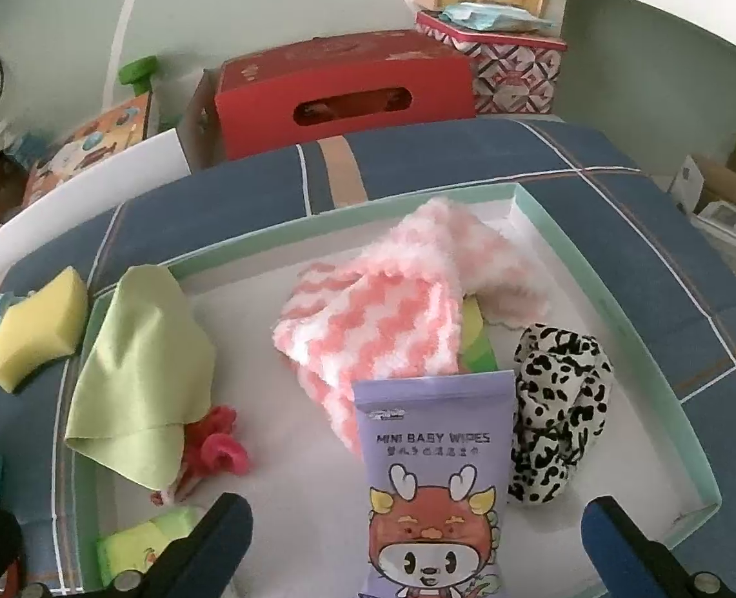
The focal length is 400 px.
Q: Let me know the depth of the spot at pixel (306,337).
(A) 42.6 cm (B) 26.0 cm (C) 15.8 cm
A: C
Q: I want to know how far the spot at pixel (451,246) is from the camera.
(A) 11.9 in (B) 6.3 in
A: B
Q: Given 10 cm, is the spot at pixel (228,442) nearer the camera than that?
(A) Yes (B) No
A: B
